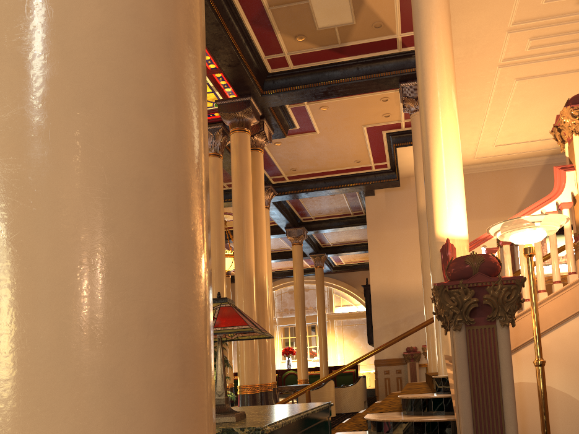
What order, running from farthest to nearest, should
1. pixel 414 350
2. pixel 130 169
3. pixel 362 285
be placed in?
1. pixel 362 285
2. pixel 414 350
3. pixel 130 169

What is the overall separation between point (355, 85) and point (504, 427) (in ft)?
25.8

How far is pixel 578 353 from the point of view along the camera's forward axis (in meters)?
4.27

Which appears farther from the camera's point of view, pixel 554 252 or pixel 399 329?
pixel 399 329

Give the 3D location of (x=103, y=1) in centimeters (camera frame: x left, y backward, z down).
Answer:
(21, -66, -23)

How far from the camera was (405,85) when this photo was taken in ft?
31.7

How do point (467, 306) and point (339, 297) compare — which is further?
point (339, 297)

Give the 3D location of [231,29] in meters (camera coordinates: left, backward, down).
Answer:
(0.86, -8.44, -2.64)

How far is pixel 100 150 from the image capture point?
24.0 inches

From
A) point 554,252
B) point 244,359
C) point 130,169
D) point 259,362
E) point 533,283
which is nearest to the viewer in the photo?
point 130,169

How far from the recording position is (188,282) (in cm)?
65

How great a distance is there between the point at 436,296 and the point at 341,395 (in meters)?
11.0

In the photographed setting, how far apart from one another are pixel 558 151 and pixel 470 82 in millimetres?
4851

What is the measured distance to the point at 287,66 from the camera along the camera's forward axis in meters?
9.70

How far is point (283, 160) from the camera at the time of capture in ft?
44.1

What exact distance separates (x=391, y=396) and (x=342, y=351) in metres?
18.2

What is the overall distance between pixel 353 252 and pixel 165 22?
70.0 ft

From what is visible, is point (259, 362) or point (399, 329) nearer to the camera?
point (259, 362)

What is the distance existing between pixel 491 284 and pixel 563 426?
92.1 inches

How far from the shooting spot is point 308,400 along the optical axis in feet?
21.7

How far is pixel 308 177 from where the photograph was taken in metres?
14.6

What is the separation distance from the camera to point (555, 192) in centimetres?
469

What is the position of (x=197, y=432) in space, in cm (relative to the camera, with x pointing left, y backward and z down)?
(11, -61, 25)
